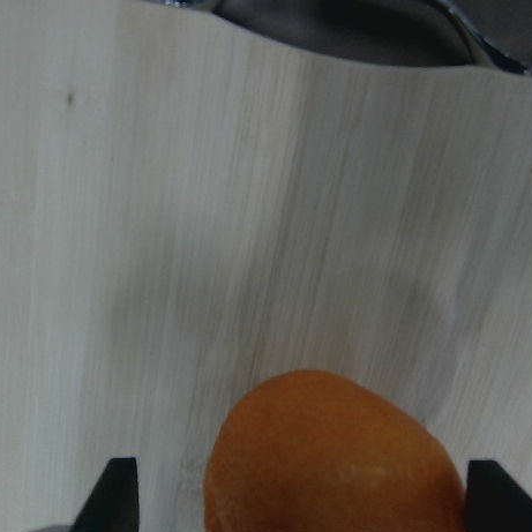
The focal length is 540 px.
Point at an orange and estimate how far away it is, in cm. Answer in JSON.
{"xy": [322, 467], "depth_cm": 14.0}
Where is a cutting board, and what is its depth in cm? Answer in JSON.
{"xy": [180, 208], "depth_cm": 17.1}
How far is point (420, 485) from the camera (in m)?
0.140
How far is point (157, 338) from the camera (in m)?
0.184
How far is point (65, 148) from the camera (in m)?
0.164
